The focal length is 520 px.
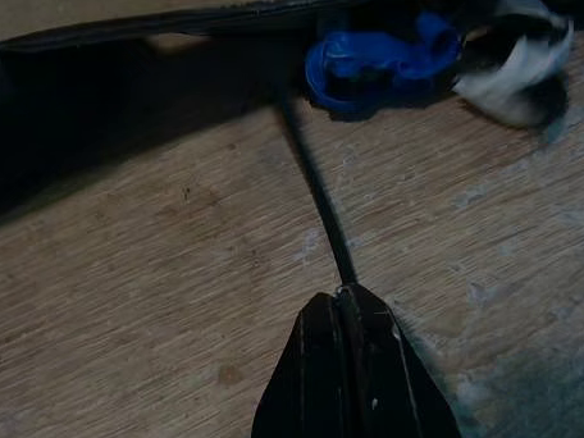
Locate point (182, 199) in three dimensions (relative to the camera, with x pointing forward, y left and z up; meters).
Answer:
(0.137, 0.029, 0.005)

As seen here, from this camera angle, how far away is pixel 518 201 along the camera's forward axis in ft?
0.43

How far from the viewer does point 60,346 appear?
118 mm

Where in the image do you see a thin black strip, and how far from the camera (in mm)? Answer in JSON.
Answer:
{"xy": [319, 195], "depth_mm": 136}

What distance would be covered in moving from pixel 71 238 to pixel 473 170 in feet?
0.36

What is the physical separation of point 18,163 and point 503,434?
13.4cm

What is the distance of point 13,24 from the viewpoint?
0.11m

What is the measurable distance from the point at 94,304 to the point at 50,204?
0.04 m

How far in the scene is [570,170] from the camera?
0.14 meters

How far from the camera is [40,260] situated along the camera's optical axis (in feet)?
0.43

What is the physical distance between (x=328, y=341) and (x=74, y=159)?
0.10 metres

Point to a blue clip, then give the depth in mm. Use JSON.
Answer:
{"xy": [378, 58], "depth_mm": 136}

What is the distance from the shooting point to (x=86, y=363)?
0.379ft

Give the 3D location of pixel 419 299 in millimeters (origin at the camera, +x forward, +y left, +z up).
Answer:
(119, -30, -19)

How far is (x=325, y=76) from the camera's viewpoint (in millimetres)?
142

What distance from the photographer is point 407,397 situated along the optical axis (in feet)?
0.24
